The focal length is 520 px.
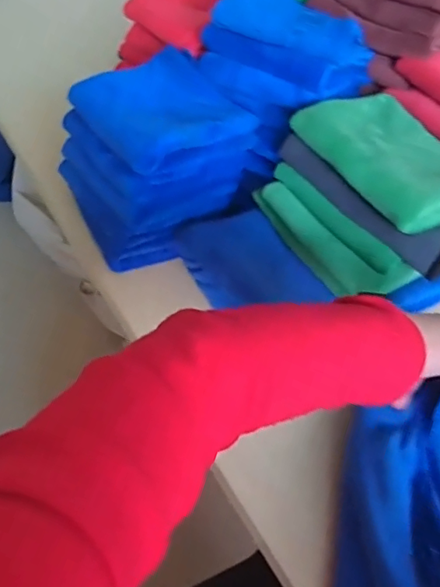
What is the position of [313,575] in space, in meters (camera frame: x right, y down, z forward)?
(0.071, 0.218, 0.448)

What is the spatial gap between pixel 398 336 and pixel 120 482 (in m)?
0.211

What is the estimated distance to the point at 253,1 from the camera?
55.6cm

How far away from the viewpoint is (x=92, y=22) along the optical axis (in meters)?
1.574

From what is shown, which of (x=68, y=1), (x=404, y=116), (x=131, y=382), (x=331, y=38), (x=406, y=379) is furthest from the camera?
(x=68, y=1)

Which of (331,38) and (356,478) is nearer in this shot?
(356,478)

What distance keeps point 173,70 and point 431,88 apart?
30.5 cm

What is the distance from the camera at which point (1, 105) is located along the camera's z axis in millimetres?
1630

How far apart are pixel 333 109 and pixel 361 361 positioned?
311 millimetres

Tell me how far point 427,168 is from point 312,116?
0.121m

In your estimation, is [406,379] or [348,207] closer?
[406,379]

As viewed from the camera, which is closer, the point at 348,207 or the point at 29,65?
the point at 348,207

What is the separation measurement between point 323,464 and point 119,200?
1.055ft

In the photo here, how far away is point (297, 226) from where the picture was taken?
0.569 meters

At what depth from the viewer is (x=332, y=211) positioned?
21.19 inches

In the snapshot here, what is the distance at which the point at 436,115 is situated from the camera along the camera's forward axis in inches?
24.30

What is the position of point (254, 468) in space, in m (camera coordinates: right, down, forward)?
(0.027, 0.147, 0.472)

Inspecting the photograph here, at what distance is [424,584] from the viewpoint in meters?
0.385

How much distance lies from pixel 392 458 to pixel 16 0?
5.426 ft

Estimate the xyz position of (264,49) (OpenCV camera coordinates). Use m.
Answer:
(0.050, -0.272, 0.557)

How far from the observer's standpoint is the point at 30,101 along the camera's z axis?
1.639 metres

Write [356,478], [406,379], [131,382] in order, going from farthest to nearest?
1. [356,478]
2. [406,379]
3. [131,382]

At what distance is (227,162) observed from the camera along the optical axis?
1.953 feet
